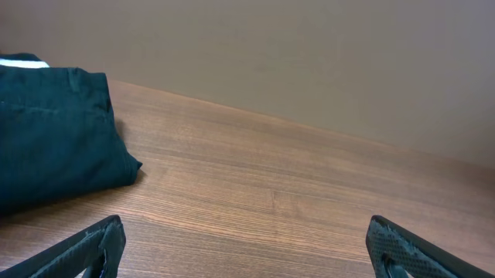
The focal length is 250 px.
left or right the dark cloth @ (66, 158): Left.
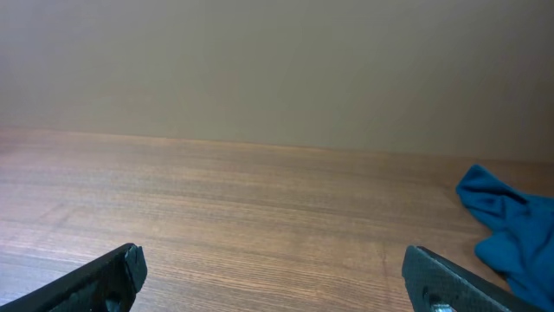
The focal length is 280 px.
left or right the bright-blue garment @ (516, 251): Right.
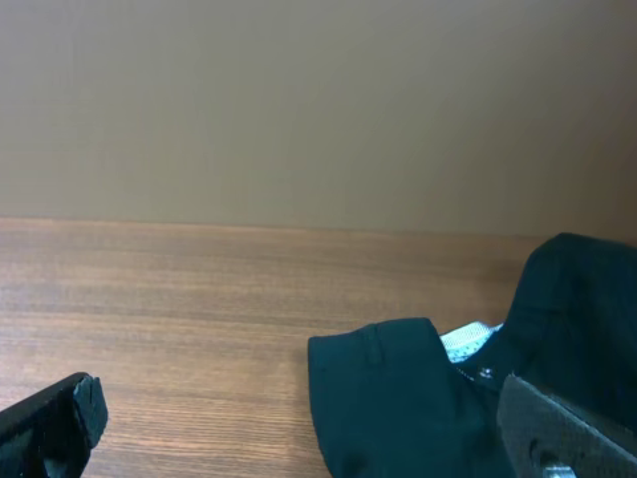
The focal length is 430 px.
left or right the black garment @ (615, 333): Right.
